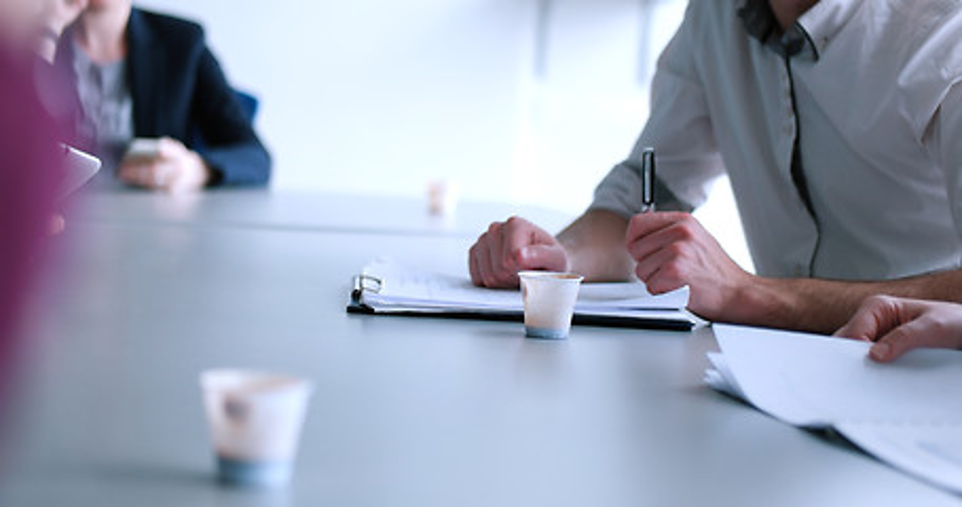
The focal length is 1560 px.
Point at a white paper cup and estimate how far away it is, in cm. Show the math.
Position in the image: (254, 423)
Opposite edges: (246, 370), (265, 484)
Size in pixels = √((265 - 246)² + (484 - 370)²) = 116 px
Real size ≈ 6.3 cm
Distance from the camera = focal length · real size / size in pixels = 1560 · 6.3 / 116 = 84.7 cm
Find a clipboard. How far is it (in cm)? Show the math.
Position in the image: (504, 313)
Opposite edges: (352, 296), (703, 322)
Size in pixels = √((703 - 352)² + (322 - 296)²) = 352 px
Real size ≈ 29.6 cm
Distance from the camera = focal length · real size / size in pixels = 1560 · 29.6 / 352 = 131.2 cm
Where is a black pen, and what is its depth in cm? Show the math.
Position in the image: (648, 180)
Opposite edges: (645, 212), (648, 148)
Size in pixels = √((648 - 645)² + (212 - 148)²) = 64 px
Real size ≈ 5.9 cm
Distance from the camera = focal length · real size / size in pixels = 1560 · 5.9 / 64 = 143.8 cm
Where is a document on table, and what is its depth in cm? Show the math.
Position in the image: (506, 303)
Opposite edges: (354, 290), (696, 320)
Size in pixels = √((696 - 354)² + (320 - 290)²) = 343 px
Real size ≈ 29.4 cm
Distance from the camera = focal length · real size / size in pixels = 1560 · 29.4 / 343 = 133.7 cm
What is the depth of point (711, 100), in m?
1.830
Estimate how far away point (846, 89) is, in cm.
159.1
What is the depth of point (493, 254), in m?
1.426
